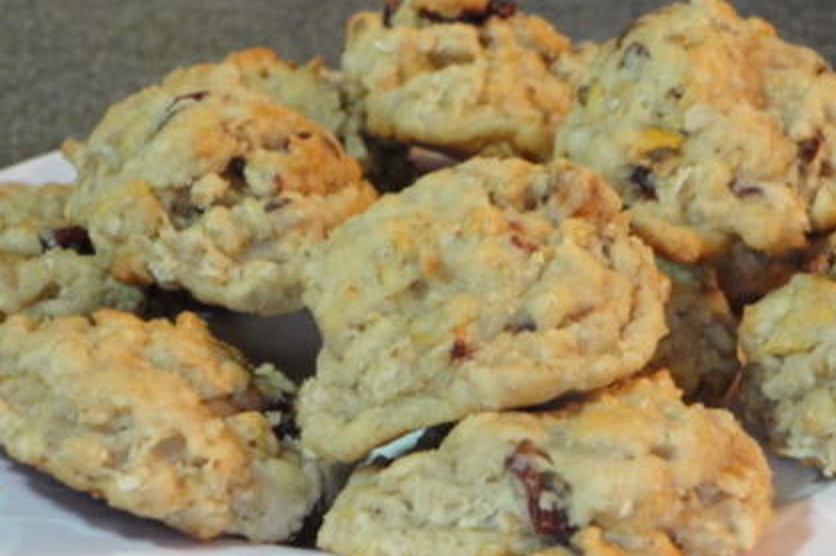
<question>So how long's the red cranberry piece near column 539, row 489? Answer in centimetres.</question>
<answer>1.4 cm</answer>
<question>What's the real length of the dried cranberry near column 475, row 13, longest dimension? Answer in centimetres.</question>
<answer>1.8 cm</answer>
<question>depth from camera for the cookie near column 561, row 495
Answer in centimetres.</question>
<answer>28.8 cm</answer>
